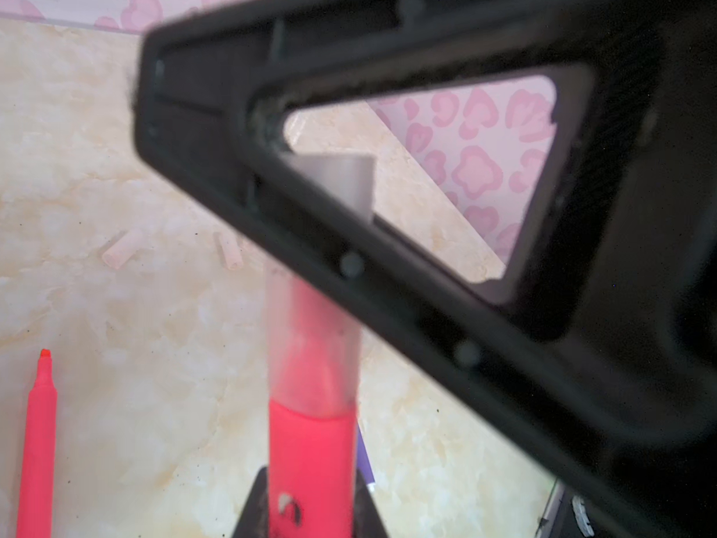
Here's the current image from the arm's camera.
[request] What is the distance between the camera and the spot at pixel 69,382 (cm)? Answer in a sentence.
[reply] From the viewpoint of this photo, the spot at pixel 69,382 is 23.6 centimetres away.
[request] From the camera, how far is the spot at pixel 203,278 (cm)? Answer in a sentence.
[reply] From where the picture was taken, the spot at pixel 203,278 is about 34.0 centimetres away.
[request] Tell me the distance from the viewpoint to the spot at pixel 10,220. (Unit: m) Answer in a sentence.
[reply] The spot at pixel 10,220 lies at roughly 0.267 metres from the camera.
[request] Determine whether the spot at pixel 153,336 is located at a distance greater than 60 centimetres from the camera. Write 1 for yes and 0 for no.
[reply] 0
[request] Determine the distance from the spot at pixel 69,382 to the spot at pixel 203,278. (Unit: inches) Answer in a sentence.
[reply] The 3D distance between the spot at pixel 69,382 and the spot at pixel 203,278 comes to 5.2 inches.
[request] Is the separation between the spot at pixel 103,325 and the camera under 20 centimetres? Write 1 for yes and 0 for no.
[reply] 0
